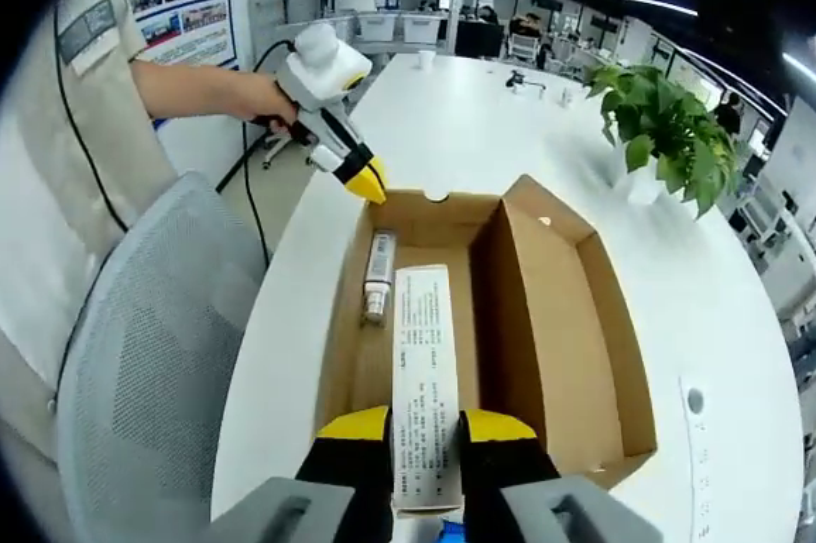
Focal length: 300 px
What's the long white packet's width? Reply in plain English. Side to side, the width of the long white packet is about 2.5 cm.
Hey, which is nearer the camera, the long white packet or the open shoe box? Reply in plain English. Between the long white packet and the open shoe box, the lens is nearest to the long white packet.
